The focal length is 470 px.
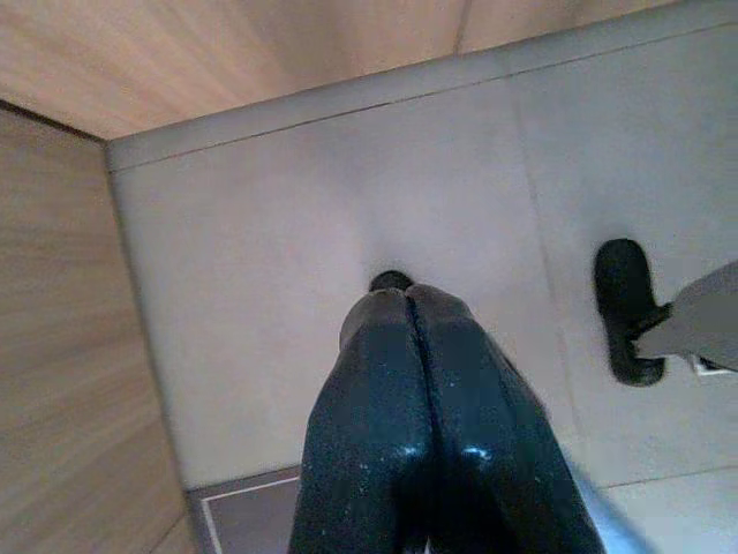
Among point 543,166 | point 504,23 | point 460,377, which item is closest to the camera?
point 460,377

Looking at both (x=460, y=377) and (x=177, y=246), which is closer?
(x=460, y=377)

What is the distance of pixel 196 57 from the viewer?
1.546 feet

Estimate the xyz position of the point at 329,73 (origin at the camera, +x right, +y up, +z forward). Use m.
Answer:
(-0.054, 0.252, 0.580)

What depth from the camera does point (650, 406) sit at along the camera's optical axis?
2.122ft

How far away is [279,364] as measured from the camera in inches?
26.78

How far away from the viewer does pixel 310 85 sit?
60.5 centimetres

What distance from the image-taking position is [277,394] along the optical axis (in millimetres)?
684

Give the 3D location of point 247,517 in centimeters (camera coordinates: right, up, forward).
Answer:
(-18.4, -35.4, 68.1)

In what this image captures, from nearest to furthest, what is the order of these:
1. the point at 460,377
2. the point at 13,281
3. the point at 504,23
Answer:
1. the point at 460,377
2. the point at 13,281
3. the point at 504,23

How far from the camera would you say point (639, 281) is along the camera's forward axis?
0.618m

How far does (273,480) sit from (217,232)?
0.372m

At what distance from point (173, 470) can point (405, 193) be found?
20.51 inches

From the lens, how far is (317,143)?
0.656 metres

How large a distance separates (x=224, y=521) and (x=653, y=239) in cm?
72.5

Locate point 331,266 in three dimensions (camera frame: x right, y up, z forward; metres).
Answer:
(-0.058, 0.014, 0.663)

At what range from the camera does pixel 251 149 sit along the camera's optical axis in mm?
664

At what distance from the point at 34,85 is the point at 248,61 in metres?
0.213

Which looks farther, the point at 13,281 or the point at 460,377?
the point at 13,281

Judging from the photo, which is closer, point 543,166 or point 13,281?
point 13,281

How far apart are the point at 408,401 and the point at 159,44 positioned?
1.581 feet

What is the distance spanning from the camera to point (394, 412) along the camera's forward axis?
2.38 inches

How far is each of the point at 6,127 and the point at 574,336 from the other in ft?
2.381
